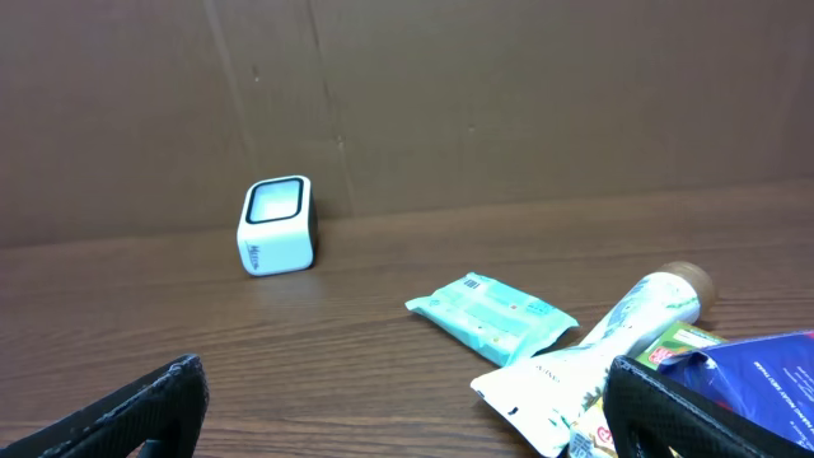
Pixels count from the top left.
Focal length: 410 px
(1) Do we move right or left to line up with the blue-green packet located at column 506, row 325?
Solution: Right
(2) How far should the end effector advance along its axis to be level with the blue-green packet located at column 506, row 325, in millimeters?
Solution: About 211 millimeters
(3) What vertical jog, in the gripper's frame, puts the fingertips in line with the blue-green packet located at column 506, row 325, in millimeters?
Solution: Down by 148 millimeters
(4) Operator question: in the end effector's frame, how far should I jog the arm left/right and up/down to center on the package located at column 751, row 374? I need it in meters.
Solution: Right by 0.164 meters, down by 0.072 meters
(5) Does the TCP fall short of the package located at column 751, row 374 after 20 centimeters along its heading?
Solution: No
